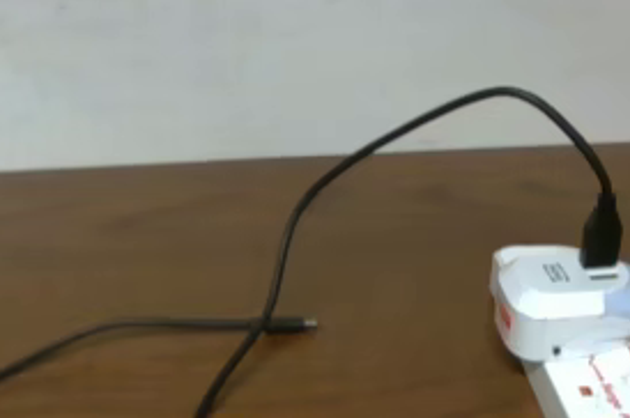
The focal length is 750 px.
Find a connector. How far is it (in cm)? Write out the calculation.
Pixel: (601, 228)
Edge pixels: (598, 266), (607, 193)
Apparent size = sqrt((607 - 598)**2 + (266 - 193)**2) = 74 px
Physical size ~ 3.5 cm
Depth = focal length * physical size / apparent size = 750 * 3.5 / 74 = 35.5 cm
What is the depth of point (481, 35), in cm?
57.1
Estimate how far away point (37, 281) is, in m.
0.47
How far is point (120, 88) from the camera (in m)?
0.57
